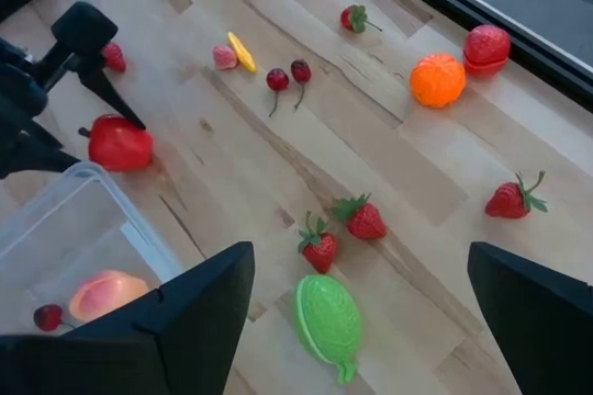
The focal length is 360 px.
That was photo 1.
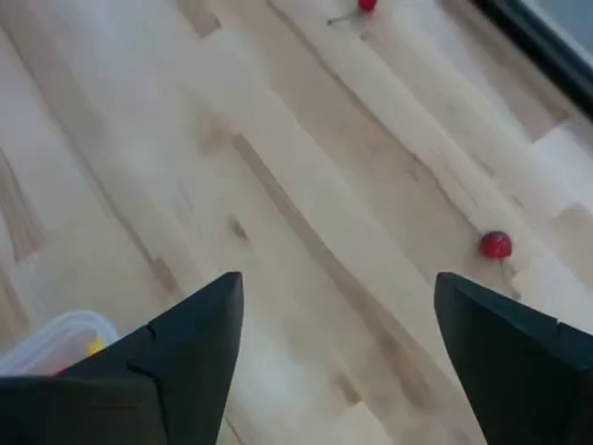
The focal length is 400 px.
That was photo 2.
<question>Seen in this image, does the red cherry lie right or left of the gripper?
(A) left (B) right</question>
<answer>B</answer>
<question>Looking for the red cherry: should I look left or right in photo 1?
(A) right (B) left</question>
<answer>B</answer>
